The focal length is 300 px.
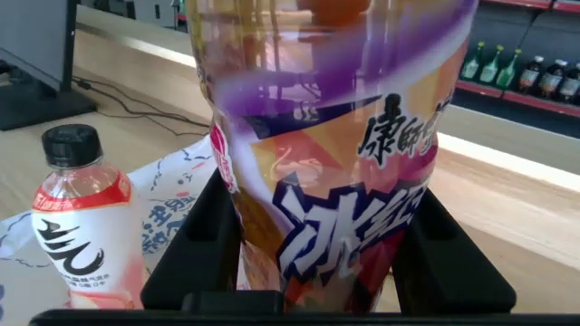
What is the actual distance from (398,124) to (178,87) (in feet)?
2.256

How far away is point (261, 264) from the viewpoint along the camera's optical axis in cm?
8.8

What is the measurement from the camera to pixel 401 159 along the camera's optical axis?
0.216ft

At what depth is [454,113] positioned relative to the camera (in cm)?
44.3

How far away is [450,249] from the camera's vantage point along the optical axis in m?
0.076

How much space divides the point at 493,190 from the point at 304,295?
47.3 centimetres

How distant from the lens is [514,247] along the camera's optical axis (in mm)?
464

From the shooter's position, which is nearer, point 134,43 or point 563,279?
point 563,279

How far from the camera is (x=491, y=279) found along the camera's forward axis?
2.68 inches

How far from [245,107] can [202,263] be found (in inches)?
1.57

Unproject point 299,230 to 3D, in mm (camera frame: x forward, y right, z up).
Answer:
(73, 2, -16)

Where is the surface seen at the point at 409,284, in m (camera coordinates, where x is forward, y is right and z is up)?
(0.084, 0.034, -0.034)

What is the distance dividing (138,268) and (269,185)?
0.725 ft

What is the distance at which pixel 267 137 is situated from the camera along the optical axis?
62 millimetres

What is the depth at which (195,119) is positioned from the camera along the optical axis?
67.2cm

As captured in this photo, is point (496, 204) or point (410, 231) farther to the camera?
point (496, 204)

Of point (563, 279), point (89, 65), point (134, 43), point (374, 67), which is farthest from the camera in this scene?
point (89, 65)

